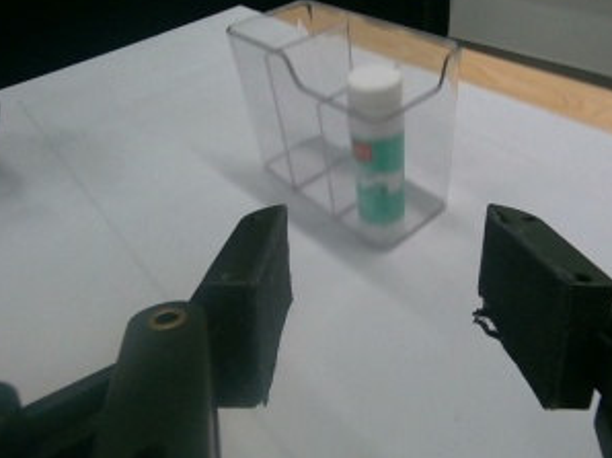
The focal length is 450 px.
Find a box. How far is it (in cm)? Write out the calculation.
Position in the image: (292, 101)
Edges: (328, 216), (346, 11)
Apparent size = √((346 - 328)² + (216 - 11)²) = 206 px
Actual size ≈ 12.4 cm
Distance from the camera = focal length · actual size / apparent size = 450 · 12.4 / 206 = 27.1 cm
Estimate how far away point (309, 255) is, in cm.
25.9
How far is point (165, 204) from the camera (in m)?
0.31
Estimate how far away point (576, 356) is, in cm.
7.2
